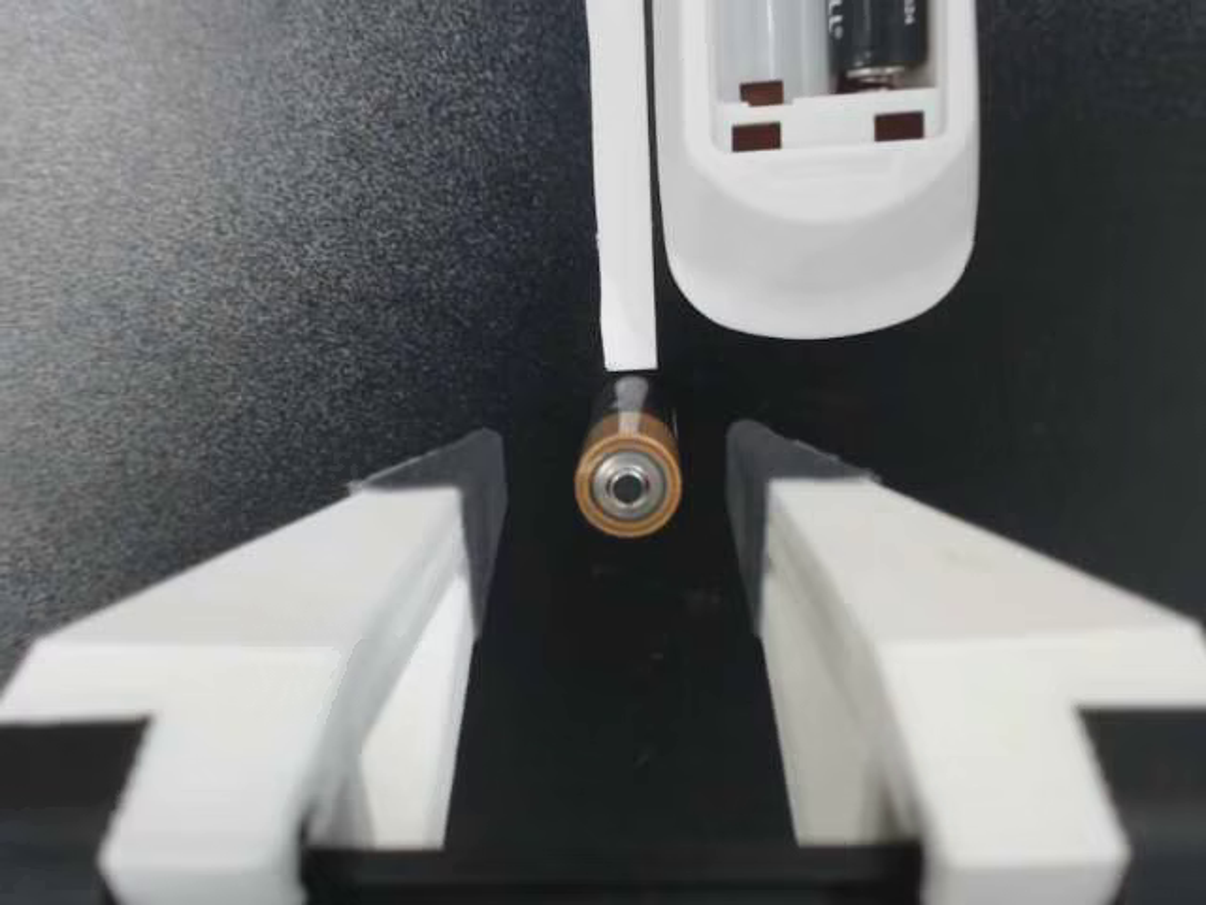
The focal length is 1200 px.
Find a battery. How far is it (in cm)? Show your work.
Position in the image: (877, 36)
Edge pixels: (831, 45), (928, 45)
Size in the image = 928 - 831 = 97 px
Actual size ≈ 1.3 cm
Depth = focal length × actual size / size in the image = 1200 × 1.3 / 97 = 16.1 cm
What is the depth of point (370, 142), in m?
0.193
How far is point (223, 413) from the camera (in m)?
0.204
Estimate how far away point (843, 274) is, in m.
0.179
